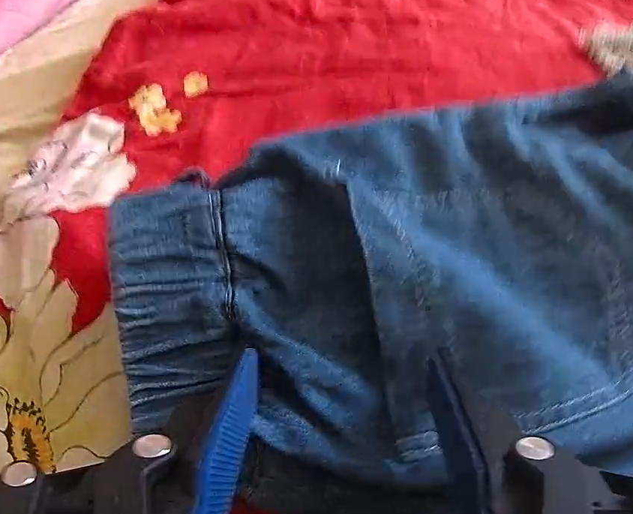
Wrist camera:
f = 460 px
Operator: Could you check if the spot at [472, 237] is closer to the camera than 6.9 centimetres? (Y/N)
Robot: N
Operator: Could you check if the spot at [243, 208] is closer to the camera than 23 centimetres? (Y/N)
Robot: Y
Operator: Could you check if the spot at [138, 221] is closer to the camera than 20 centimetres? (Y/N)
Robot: Y
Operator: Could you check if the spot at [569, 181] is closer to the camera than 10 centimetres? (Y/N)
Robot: N
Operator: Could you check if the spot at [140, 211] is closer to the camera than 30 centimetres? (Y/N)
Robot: Y
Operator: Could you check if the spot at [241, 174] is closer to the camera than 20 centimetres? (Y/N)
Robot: Y
